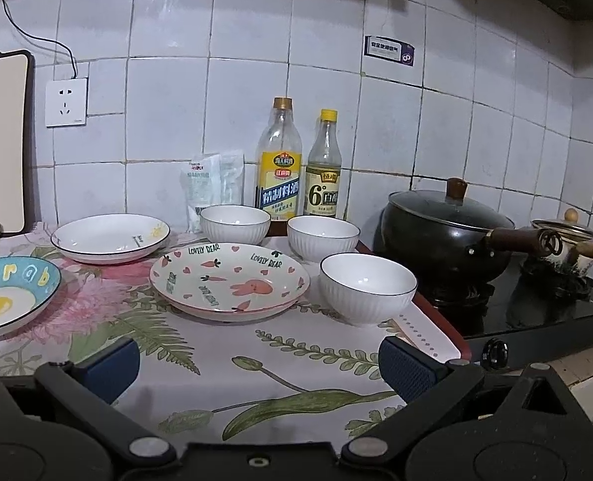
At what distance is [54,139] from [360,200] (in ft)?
2.163

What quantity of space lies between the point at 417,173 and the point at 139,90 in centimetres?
62.7

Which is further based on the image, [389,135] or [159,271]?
[389,135]

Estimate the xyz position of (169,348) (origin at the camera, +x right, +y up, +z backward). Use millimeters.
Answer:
(-129, -111, -355)

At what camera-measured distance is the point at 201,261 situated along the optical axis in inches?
20.95

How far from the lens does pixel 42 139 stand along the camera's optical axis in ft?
1.946

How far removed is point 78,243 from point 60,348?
0.304 meters

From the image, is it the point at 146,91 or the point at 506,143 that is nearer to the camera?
the point at 146,91

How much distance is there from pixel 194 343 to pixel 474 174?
810mm

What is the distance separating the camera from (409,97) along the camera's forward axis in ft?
2.505

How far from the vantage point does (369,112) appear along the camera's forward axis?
75.2 cm

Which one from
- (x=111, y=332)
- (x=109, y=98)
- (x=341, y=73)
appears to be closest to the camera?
(x=111, y=332)

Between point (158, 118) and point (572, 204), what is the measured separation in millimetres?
1199

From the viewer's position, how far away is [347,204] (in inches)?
31.95

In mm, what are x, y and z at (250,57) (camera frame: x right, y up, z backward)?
(-81, 355, -655)

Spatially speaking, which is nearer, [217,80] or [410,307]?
[410,307]

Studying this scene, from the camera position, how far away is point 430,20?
2.331ft

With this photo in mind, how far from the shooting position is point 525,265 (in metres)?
0.818

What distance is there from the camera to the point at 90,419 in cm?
5.8

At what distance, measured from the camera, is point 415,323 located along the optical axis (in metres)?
0.458

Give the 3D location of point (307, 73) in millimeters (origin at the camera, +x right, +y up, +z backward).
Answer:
(27, 335, -693)

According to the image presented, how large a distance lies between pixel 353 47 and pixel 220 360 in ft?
2.160

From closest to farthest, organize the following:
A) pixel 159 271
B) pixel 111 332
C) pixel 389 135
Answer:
pixel 111 332 → pixel 159 271 → pixel 389 135
